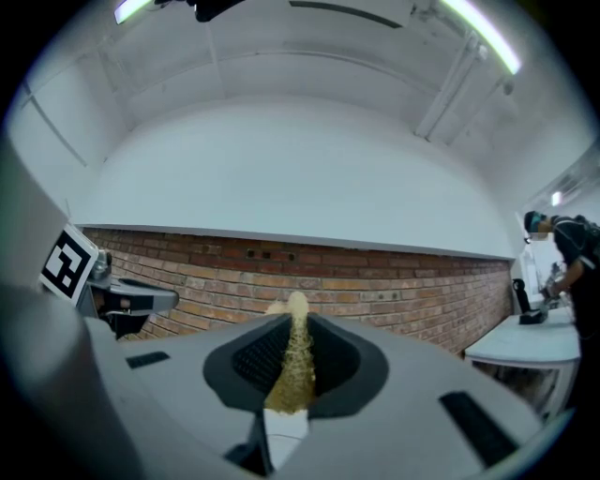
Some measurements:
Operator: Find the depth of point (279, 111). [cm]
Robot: 91.8 cm.
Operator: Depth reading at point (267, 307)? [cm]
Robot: 56.9 cm.
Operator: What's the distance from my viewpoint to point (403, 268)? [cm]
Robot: 68.5 cm.
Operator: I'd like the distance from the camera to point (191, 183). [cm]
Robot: 60.7 cm.
